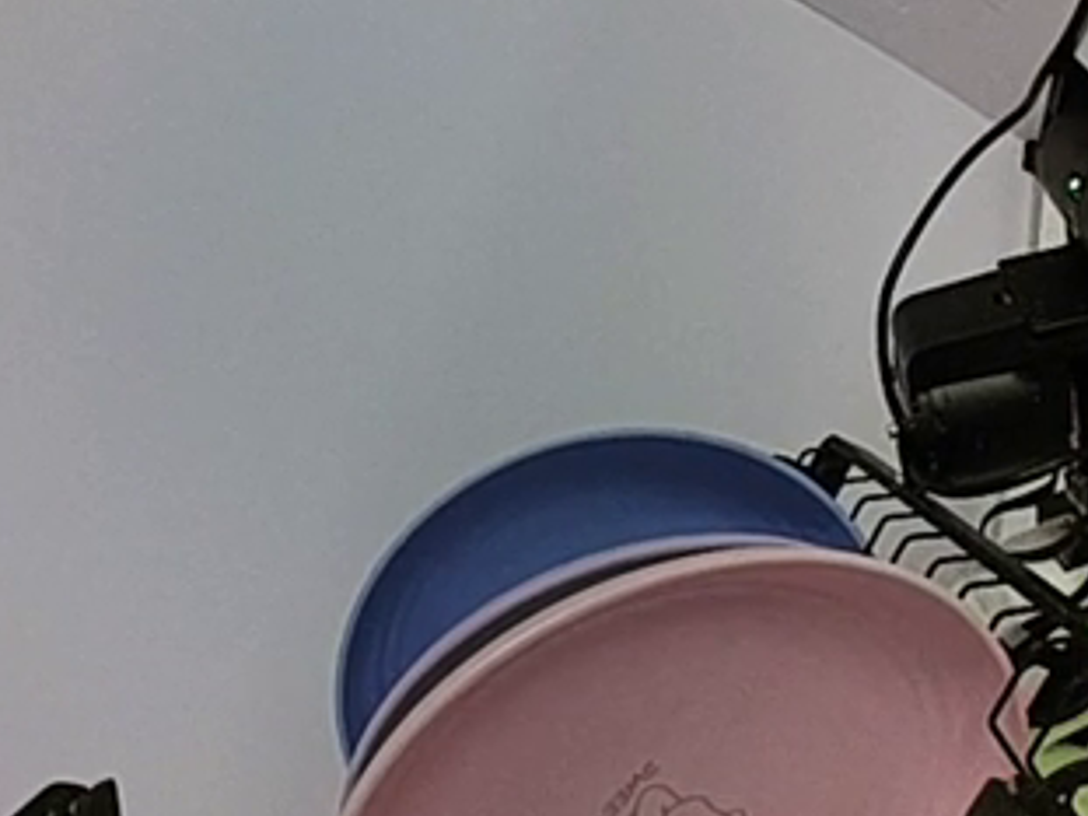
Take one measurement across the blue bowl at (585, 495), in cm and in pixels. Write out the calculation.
Physical size ≈ 15.8 cm
Edge pixels: (344, 642), (785, 463)
Apparent size = √((785 - 344)² + (642 - 463)²) = 476 px
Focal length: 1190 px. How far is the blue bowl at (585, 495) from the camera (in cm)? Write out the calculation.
Depth = focal length × physical size / apparent size = 1190 × 15.8 / 476 = 39.5 cm
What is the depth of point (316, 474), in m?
0.635
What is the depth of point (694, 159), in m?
0.818
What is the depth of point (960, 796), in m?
0.293
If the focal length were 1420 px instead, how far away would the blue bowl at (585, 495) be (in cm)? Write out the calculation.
Depth = focal length × physical size / apparent size = 1420 × 15.8 / 476 = 47.1 cm
